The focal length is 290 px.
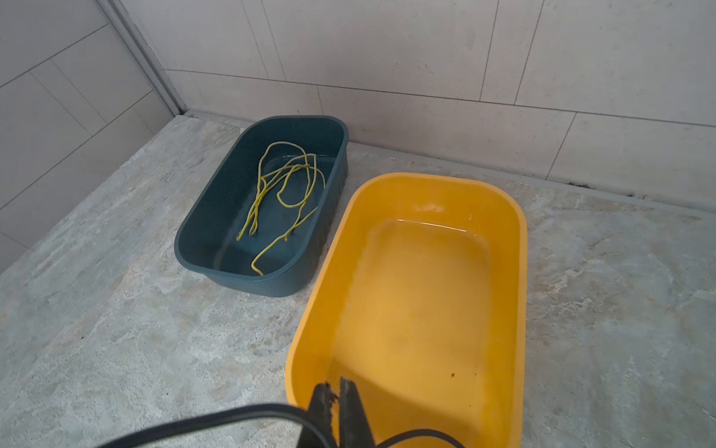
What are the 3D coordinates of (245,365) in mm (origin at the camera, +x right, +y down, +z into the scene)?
(-117, 138, 295)

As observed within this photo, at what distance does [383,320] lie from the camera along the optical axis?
299mm

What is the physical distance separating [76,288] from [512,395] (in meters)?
0.54

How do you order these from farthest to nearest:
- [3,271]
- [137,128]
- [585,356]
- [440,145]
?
1. [137,128]
2. [3,271]
3. [440,145]
4. [585,356]

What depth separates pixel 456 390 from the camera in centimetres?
25.7

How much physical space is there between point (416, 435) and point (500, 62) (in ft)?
1.16

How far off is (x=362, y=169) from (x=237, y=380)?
11.75 inches

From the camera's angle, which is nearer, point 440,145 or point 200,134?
point 440,145

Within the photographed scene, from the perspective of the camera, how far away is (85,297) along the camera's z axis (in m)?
0.37

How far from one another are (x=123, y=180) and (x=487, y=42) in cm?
60.9

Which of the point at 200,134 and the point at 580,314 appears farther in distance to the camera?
the point at 200,134

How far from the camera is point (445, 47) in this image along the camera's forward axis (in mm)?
347

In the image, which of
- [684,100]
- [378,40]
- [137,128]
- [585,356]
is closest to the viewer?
[585,356]

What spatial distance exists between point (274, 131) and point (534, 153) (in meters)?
0.35

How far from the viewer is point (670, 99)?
298 millimetres

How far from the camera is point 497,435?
205 millimetres

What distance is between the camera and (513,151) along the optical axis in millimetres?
400

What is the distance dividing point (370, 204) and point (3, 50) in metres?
0.61

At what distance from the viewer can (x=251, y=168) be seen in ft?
1.42

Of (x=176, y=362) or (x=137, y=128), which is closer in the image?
(x=176, y=362)

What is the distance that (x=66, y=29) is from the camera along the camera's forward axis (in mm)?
479

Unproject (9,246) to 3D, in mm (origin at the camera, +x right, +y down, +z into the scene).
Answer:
(-613, 34, 471)

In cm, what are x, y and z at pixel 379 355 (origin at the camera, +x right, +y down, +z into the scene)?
(1.9, 11.8, 28.1)
